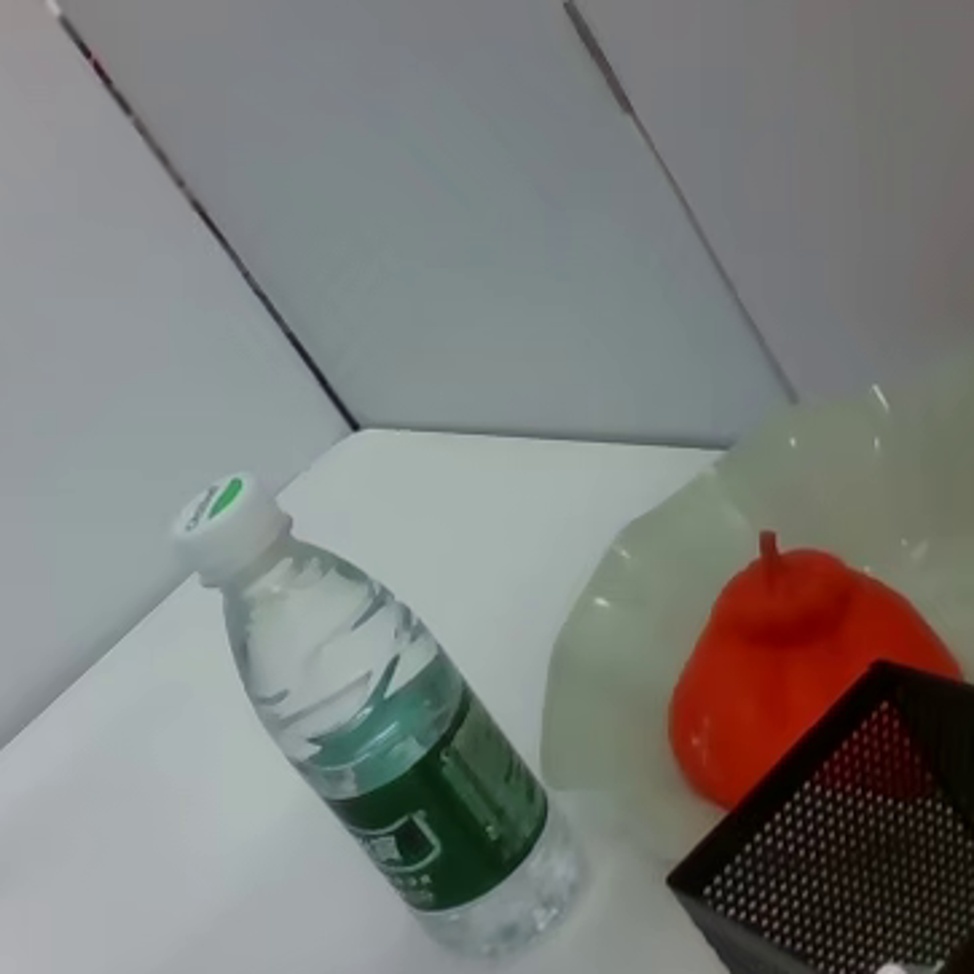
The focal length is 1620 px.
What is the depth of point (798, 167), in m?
0.563
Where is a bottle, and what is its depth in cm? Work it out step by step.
Position in the image: (360, 698)
Endpoints: (207, 493), (538, 935)
Size in pixels = √((538 − 207)² + (935 − 493)²) = 552 px
Real size ≈ 18.0 cm
Depth = focal length × real size / size in pixels = 1620 × 18.0 / 552 = 52.8 cm
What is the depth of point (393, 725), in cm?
49.0
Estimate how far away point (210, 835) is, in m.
0.704
